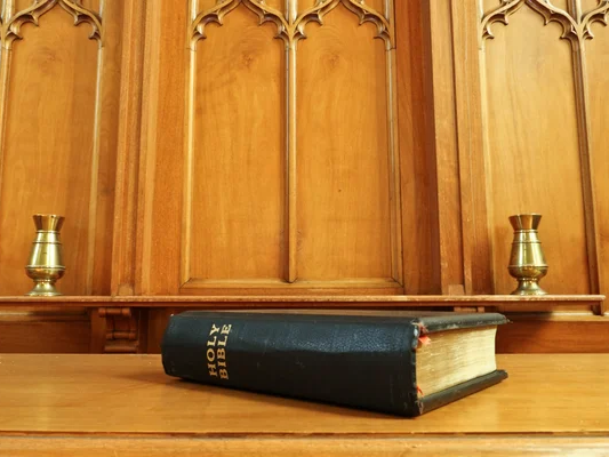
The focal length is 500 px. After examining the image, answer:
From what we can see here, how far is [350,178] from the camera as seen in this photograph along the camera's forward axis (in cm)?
172

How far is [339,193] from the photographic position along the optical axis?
1712 mm

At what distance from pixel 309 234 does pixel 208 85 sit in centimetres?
64

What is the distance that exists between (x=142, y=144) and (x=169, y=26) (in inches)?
18.3

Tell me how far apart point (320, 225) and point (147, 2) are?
965mm

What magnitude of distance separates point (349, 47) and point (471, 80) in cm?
44

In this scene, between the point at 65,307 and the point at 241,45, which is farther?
the point at 241,45

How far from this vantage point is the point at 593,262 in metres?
1.67

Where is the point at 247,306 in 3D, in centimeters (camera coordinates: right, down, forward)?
(-17, 23, 149)

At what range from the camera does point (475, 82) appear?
173 centimetres

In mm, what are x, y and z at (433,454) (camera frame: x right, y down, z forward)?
(100, 175, 390)

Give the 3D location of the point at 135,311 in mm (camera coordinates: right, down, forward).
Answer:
(-525, 257, 1532)

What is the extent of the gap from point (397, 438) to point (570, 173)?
160cm

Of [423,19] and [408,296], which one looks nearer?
[408,296]

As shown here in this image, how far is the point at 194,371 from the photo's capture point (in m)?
0.65

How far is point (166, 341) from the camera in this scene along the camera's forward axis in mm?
681

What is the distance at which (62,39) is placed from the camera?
5.91 feet

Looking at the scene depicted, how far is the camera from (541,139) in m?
1.75

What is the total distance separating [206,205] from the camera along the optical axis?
67.2 inches

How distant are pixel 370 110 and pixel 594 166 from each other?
0.78 metres
